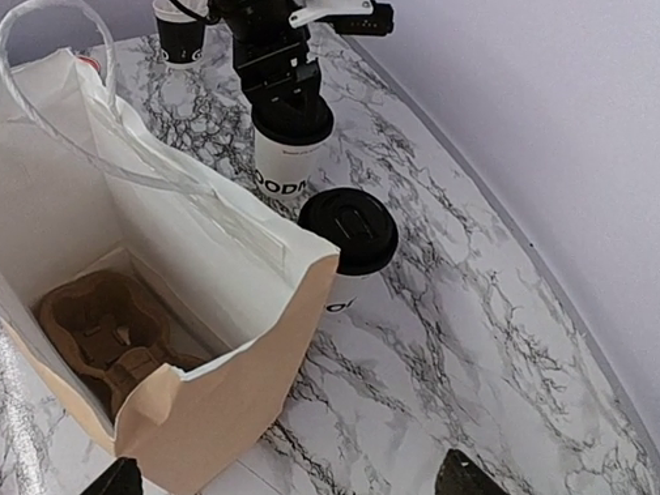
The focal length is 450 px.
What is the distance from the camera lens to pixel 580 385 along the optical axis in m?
0.47

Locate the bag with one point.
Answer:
(204, 402)

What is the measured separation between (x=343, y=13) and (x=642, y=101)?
13.47 inches

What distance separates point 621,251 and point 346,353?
359 millimetres

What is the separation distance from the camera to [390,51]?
29.95 inches

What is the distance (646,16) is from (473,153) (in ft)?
1.12

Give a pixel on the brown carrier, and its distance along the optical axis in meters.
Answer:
(101, 327), 0.387 meters

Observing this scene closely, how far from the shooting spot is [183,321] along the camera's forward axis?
0.40 meters

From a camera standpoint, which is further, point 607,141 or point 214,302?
point 607,141

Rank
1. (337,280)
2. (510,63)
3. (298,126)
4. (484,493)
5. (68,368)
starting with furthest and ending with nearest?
1. (510,63)
2. (298,126)
3. (337,280)
4. (68,368)
5. (484,493)

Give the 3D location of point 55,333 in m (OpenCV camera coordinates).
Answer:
(-0.226, 0.072, 0.320)

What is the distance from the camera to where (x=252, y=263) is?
0.758 ft

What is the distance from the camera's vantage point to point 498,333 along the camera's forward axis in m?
0.49

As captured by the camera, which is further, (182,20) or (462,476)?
(182,20)

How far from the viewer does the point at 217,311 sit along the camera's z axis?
12.59 inches

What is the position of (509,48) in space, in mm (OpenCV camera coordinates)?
(249, -269, 546)

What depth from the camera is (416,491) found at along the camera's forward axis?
1.221 ft

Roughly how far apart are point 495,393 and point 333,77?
1.793ft

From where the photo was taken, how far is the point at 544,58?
0.50m
